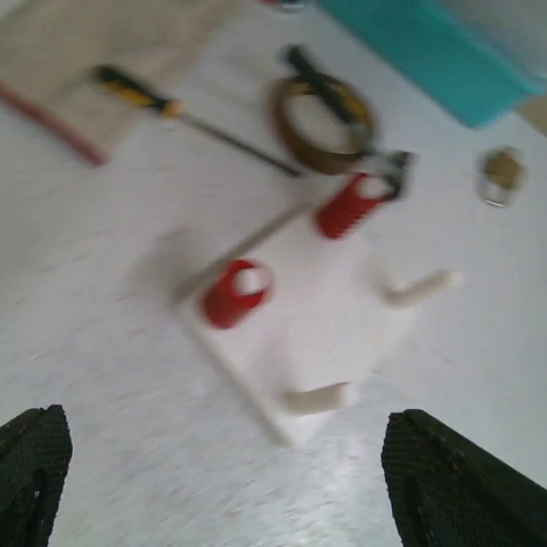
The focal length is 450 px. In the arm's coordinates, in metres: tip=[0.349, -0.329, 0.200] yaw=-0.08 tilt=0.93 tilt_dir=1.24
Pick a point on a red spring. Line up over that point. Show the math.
Red spring: at (349, 207)
Where the gripper would land: (132, 469)
Offset right in the image ≈ 0.126 m
Offset up in the image ≈ 0.166 m
Image right, in the arm's axes = (cos(yaw), sin(yaw)) = (cos(-0.08), sin(-0.08)) = (0.997, -0.080)
Image up, in the arm's axes = (-sin(yaw), cos(yaw)) = (0.080, 0.997)
Move = offset right * image right + offset up * image up = 0.126 * (0.997, -0.080) + 0.166 * (0.080, 0.997) = (0.139, 0.155) m
Goal = tip + move = (0.349, -0.329) + (0.139, 0.155) = (0.488, -0.174) m
Length of the move = sqrt(0.139^2 + 0.155^2) = 0.208 m
Lined up before moving (within 0.02 m)? 0.208 >= 0.02, so no
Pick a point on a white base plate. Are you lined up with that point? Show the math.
White base plate: at (326, 327)
Where the gripper would land: (132, 469)
Offset right in the image ≈ 0.135 m
Offset up in the image ≈ 0.100 m
Image right, in the arm's axes = (cos(yaw), sin(yaw)) = (cos(-0.08), sin(-0.08)) = (0.997, -0.080)
Image up, in the arm's axes = (-sin(yaw), cos(yaw)) = (0.080, 0.997)
Move = offset right * image right + offset up * image up = 0.135 * (0.997, -0.080) + 0.100 * (0.080, 0.997) = (0.143, 0.089) m
Goal = tip + move = (0.349, -0.329) + (0.143, 0.089) = (0.492, -0.240) m
Length of the move = sqrt(0.143^2 + 0.089^2) = 0.168 m
Lined up (within 0.02 m)? 0.168 >= 0.02, so no
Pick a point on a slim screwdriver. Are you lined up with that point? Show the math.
Slim screwdriver: at (136, 91)
Where the gripper would land: (132, 469)
Offset right in the image ≈ -0.024 m
Offset up in the image ≈ 0.249 m
Image right, in the arm's axes = (cos(yaw), sin(yaw)) = (cos(-0.08), sin(-0.08)) = (0.997, -0.080)
Image up, in the arm's axes = (-sin(yaw), cos(yaw)) = (0.080, 0.997)
Move = offset right * image right + offset up * image up = -0.024 * (0.997, -0.080) + 0.249 * (0.080, 0.997) = (-0.004, 0.250) m
Goal = tip + move = (0.349, -0.329) + (-0.004, 0.250) = (0.345, -0.079) m
Length of the move = sqrt((-0.004)^2 + 0.250^2) = 0.250 m
Lined up (within 0.02 m)? 0.250 >= 0.02, so no
